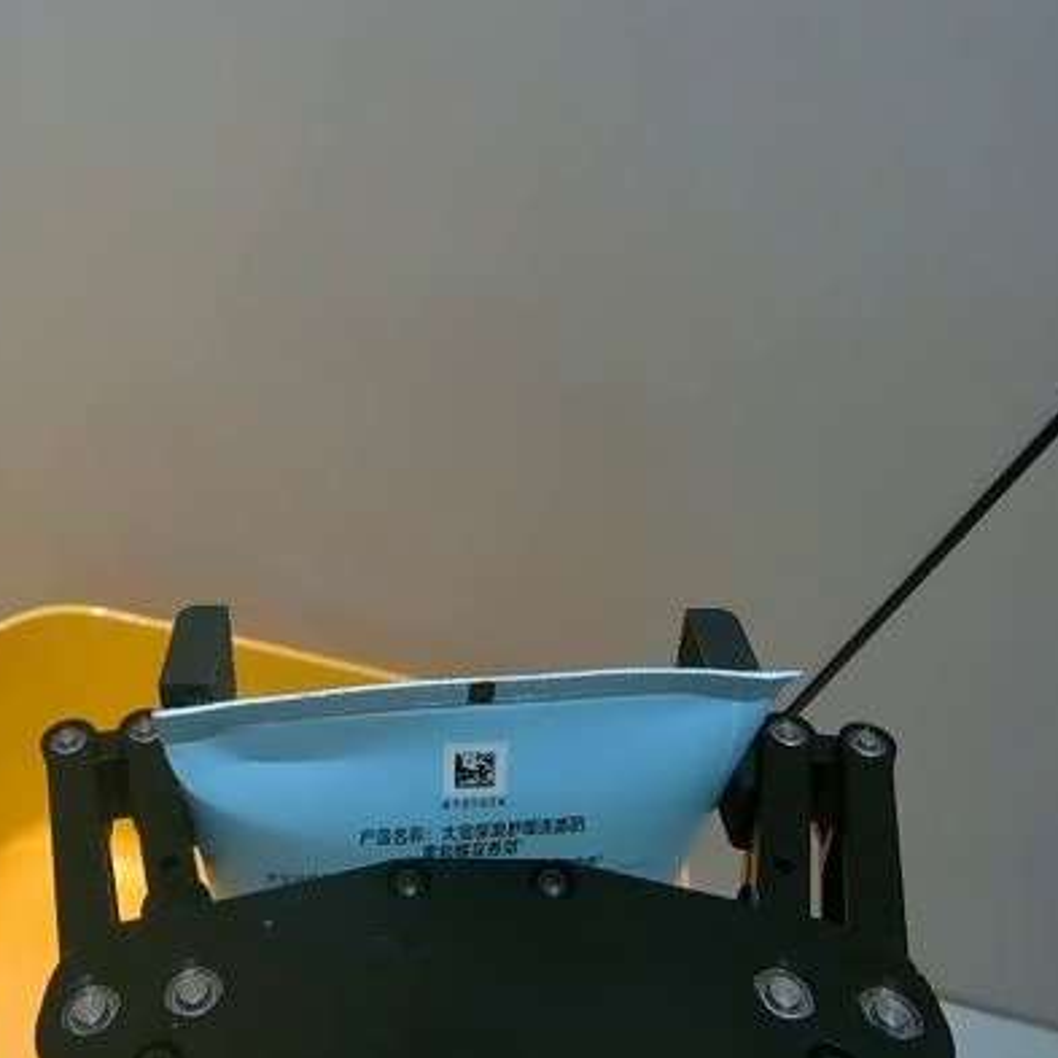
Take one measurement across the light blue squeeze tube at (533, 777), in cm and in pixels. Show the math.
Physical size ≈ 7.1 cm
Endpoints: (184, 791), (730, 770)
Size in pixels = √((730 − 184)² + (791 − 770)²) = 546 px
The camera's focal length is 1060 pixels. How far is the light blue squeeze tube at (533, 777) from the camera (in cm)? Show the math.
Depth = focal length × physical size / size in pixels = 1060 × 7.1 / 546 = 13.8 cm
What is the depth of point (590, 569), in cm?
28.0
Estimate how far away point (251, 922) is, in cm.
11.3
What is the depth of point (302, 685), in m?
0.307
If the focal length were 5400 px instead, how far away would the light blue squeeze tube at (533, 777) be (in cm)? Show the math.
Depth = focal length × physical size / size in pixels = 5400 × 7.1 / 546 = 70.2 cm
